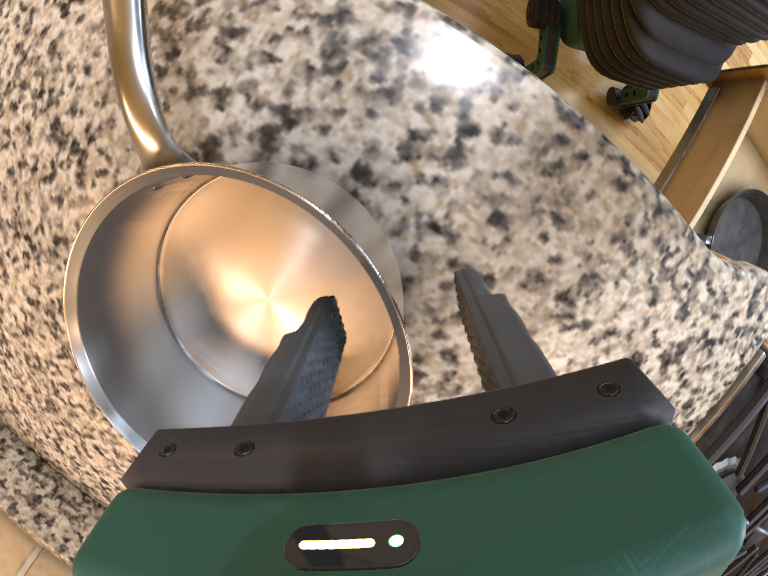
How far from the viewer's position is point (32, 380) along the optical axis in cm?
29.4

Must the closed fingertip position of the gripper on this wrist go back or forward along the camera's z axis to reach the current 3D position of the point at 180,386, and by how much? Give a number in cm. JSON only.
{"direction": "forward", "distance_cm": 4.9}

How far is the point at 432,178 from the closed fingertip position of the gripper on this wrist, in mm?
79

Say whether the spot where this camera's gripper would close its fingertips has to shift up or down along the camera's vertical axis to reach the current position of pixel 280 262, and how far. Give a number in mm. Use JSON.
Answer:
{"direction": "up", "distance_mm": 24}

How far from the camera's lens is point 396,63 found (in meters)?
0.192

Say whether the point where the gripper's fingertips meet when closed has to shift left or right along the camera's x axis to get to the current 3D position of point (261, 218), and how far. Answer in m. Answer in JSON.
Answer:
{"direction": "left", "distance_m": 0.079}

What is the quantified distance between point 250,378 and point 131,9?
0.235 m

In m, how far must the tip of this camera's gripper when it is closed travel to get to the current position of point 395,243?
0.055

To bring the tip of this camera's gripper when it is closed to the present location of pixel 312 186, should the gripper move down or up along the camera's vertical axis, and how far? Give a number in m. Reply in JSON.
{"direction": "up", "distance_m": 0.054}

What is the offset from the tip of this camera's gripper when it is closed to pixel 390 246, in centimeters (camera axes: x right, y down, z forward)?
(-0.3, -3.2, 3.4)

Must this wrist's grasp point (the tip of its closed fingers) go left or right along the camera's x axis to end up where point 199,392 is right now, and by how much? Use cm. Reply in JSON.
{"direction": "left", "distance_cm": 13.5}

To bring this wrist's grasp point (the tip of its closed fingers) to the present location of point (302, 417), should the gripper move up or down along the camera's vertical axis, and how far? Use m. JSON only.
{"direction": "down", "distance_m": 0.030}

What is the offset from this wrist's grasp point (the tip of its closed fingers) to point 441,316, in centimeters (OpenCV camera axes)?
(2.9, 0.9, 5.8)

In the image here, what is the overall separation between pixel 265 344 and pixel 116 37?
20.1cm

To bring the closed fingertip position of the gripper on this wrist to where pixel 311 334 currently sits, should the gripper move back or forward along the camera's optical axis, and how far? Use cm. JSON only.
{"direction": "back", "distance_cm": 3.9}

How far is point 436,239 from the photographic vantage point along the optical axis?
226mm

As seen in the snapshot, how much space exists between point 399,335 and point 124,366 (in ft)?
0.562

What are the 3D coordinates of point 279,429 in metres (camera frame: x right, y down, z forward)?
(-0.022, 0.029, 0.075)

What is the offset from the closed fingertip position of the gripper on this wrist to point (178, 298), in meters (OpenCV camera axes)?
(-0.147, -0.001, 0.057)

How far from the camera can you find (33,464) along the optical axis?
0.326m
